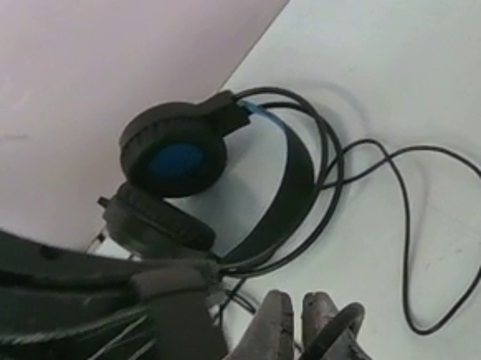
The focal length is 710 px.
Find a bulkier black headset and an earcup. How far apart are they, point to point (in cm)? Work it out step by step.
Bulkier black headset: pixel (176, 134), depth ≈ 65.2 cm
Earcup: pixel (152, 227), depth ≈ 61.7 cm
Difference across the image ≈ 8.5 cm
Depth difference = 65.2 - 61.7 = 3.5 cm
Total distance = sqrt(difference across the image^2 + depth difference^2) = sqrt(8.5^2 + 3.5^2) = 9.2 cm
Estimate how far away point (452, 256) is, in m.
0.533
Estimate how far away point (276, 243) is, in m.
0.603
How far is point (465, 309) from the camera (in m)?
0.510
